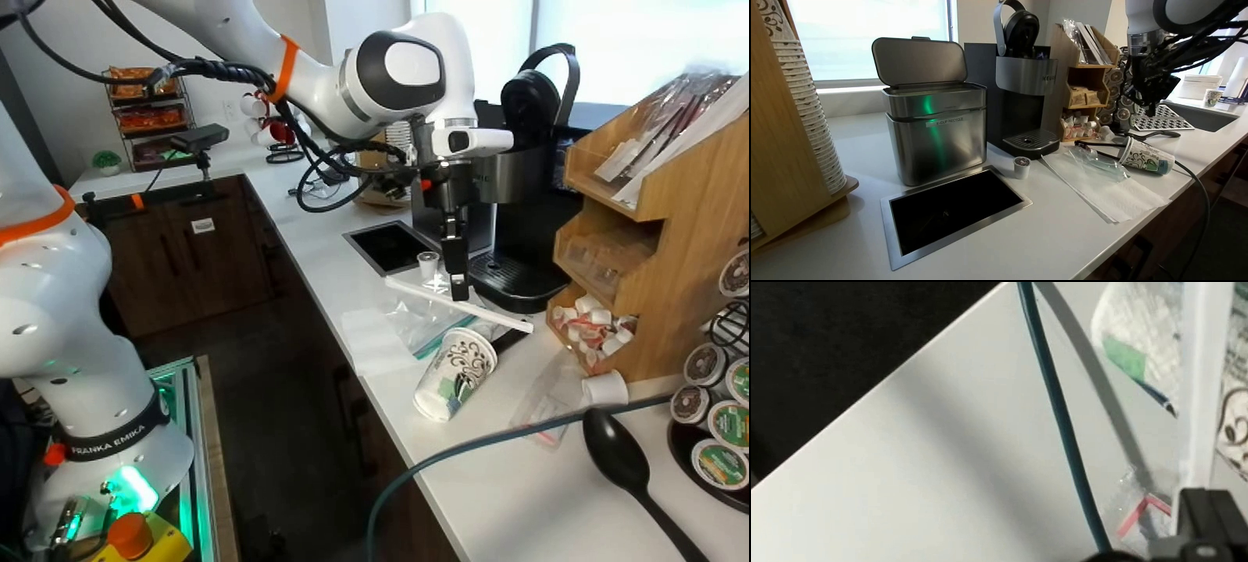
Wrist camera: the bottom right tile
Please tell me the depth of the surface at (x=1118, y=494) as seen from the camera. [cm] 37.1cm.
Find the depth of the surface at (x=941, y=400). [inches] 16.7in.
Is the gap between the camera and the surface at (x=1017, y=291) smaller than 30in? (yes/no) Yes.
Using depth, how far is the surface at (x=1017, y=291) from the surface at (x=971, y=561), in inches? 8.8in.
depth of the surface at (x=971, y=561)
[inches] 18.5in.
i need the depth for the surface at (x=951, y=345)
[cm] 40.3cm.
